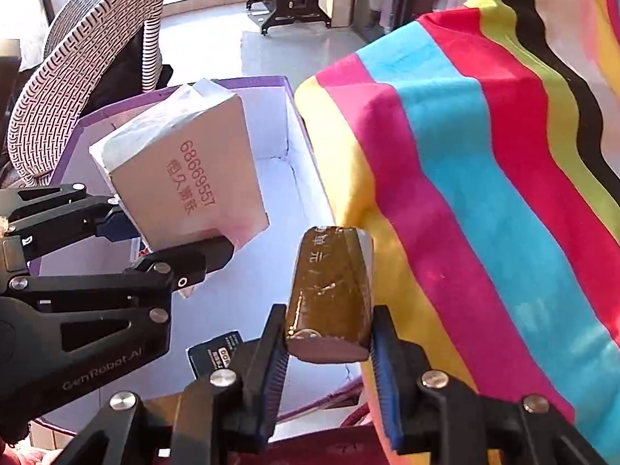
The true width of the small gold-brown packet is 2.7 cm.
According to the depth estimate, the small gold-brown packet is 10.9 cm from the camera.
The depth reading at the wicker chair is 31.9 cm.
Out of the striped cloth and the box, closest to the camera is the striped cloth.
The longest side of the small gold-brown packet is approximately 4.9 cm.
